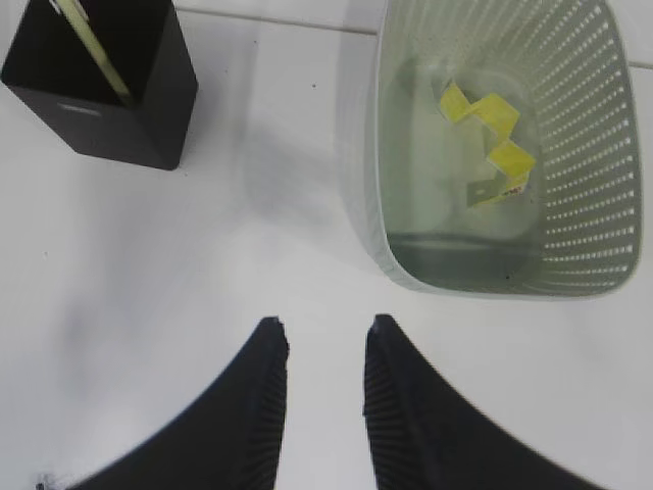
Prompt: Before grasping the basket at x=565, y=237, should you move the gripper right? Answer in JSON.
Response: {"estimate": true}

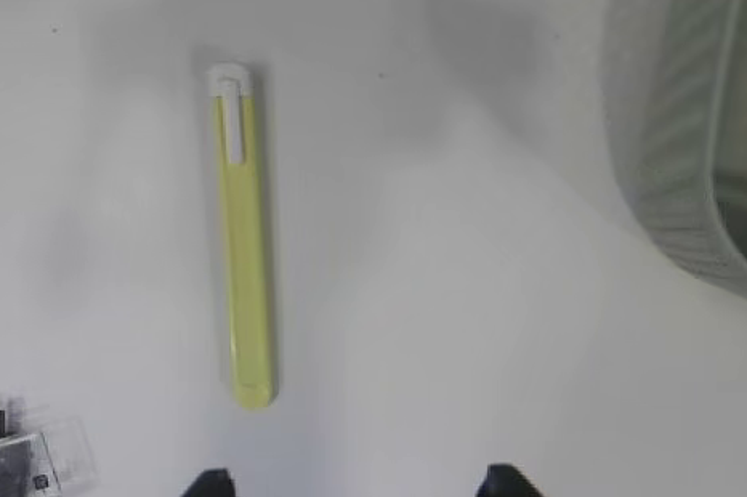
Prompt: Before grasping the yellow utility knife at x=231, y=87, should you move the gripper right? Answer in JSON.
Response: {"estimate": false}

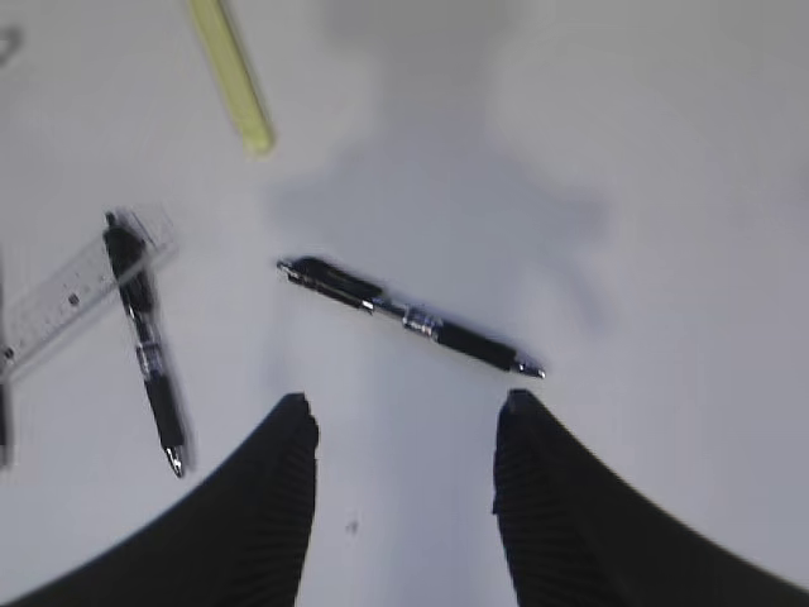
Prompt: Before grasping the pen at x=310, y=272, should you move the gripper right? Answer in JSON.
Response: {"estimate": false}

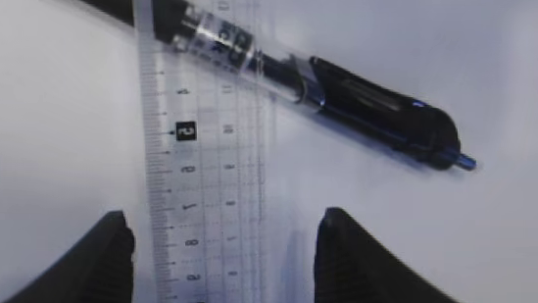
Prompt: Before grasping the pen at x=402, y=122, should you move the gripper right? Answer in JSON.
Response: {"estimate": true}

